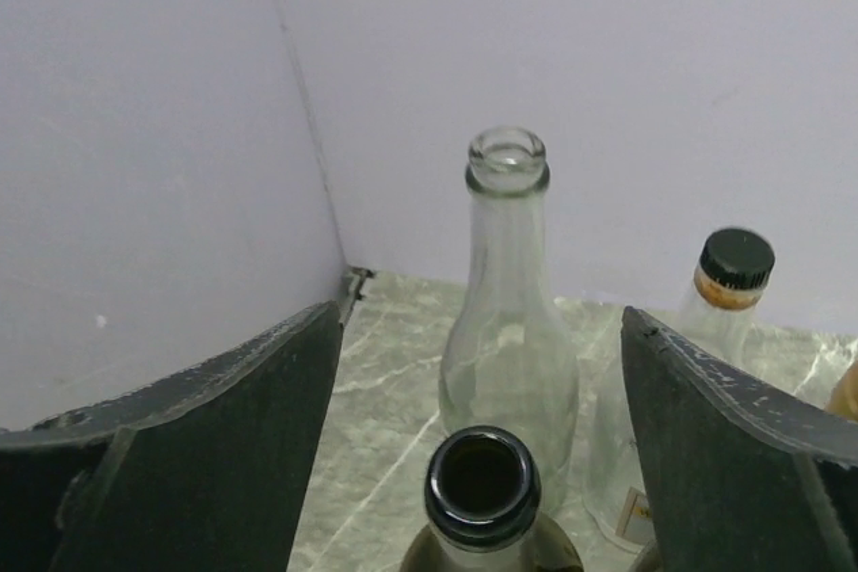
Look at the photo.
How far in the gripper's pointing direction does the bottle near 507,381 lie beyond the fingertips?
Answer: 5.2 centimetres
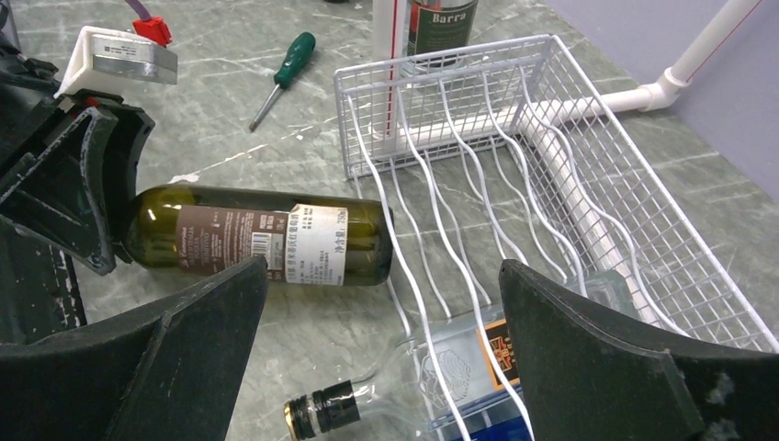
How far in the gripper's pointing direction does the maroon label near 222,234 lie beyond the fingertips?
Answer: 10.1 centimetres
